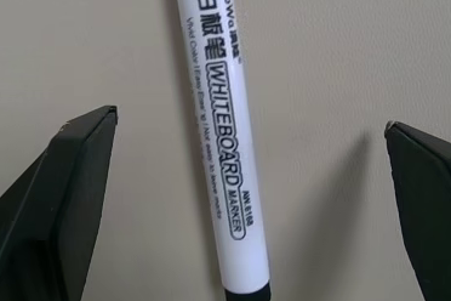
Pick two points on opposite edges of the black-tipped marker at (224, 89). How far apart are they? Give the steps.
True size ≈ 1.4 cm
Opposite edges: (193, 94), (246, 86)
Size in pixels = √((246 - 193)² + (94 - 86)²) = 54 px
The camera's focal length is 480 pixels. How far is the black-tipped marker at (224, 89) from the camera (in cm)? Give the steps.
Depth = focal length · true size / size in pixels = 480 · 1.4 / 54 = 12.4 cm
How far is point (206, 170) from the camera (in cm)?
13.5
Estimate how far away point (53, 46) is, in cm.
13.2
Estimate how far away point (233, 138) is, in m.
0.129
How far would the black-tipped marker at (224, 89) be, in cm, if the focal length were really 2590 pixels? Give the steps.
Depth = focal length · true size / size in pixels = 2590 · 1.4 / 54 = 67.1 cm
